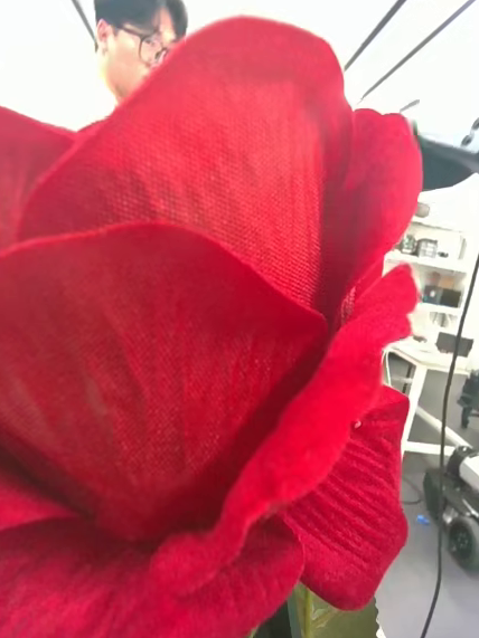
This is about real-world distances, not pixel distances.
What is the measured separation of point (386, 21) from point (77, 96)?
8.146 feet

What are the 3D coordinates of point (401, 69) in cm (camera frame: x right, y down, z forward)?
(125.2, -193.7, 343.7)

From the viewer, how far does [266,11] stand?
3.090 m

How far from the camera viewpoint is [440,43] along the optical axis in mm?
3004

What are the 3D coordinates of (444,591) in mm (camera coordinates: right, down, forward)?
(809, 1078, 1686)

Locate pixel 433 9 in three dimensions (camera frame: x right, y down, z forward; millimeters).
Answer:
(1190, -1905, 2732)

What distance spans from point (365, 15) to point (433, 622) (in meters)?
3.392

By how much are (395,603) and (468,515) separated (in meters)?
0.601

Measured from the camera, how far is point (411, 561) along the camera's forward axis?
1840 mm

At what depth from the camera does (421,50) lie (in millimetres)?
3146

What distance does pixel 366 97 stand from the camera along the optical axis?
3.964m

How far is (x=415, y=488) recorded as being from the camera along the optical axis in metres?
2.440

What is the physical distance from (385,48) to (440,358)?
7.504 ft

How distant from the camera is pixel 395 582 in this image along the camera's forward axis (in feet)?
5.569

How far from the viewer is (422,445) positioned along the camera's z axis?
2.741m

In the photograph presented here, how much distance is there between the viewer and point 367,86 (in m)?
3.839

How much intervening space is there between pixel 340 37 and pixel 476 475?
120.35 inches
